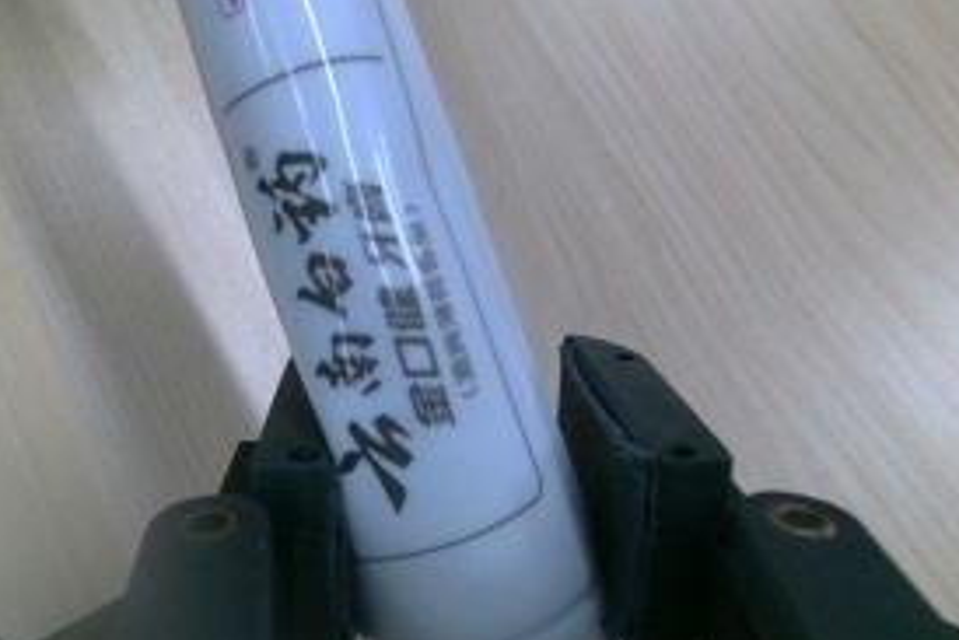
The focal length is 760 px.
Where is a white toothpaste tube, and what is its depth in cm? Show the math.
Location: (481, 610)
Edge pixels: (301, 377), (516, 315)
Apparent size = √((516 - 301)² + (377 - 315)²) = 224 px
Actual size ≈ 2.4 cm
Distance = focal length · actual size / apparent size = 760 · 2.4 / 224 = 8.1 cm
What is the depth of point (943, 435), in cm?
20.3
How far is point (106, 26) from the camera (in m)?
0.19
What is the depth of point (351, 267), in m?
0.08
